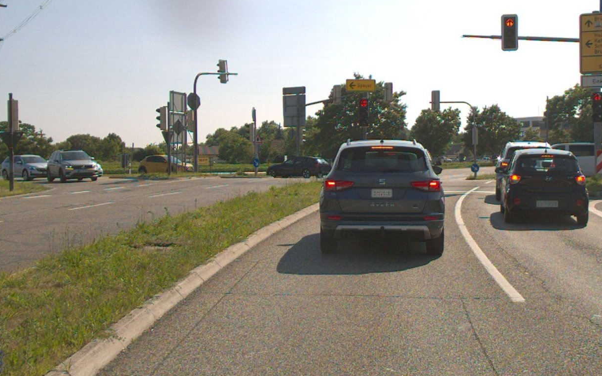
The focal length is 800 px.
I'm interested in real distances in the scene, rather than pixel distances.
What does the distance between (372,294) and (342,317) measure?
1092mm

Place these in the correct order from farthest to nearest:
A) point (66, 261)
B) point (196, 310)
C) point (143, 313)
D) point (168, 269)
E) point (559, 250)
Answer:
point (559, 250), point (66, 261), point (168, 269), point (196, 310), point (143, 313)

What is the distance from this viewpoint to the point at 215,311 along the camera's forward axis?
7.59 meters

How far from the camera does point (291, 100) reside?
196ft

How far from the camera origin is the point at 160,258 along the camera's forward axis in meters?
9.11

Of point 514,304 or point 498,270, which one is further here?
point 498,270

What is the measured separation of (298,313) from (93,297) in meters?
1.81

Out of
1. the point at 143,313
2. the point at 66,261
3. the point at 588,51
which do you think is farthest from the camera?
the point at 588,51

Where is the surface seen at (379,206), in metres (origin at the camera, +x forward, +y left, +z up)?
(10.83, -1.07, -0.24)

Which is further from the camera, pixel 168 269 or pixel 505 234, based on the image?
pixel 505 234

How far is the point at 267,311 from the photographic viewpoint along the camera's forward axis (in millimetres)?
7523

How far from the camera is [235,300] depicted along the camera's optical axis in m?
8.07

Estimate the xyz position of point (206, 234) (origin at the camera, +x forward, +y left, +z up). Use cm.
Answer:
(1186, 139, -65)

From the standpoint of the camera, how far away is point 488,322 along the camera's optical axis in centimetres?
703

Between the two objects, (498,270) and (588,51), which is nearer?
(498,270)

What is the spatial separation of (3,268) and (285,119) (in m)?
50.6

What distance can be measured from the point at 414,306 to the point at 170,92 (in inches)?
1388

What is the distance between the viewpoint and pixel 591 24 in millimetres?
30192

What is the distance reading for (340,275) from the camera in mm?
9569

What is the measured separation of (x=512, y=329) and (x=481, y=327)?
25 cm

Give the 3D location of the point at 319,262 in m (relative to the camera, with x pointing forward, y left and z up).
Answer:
(10.69, -0.24, -0.95)

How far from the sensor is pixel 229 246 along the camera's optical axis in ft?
37.1

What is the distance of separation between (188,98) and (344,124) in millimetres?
31102
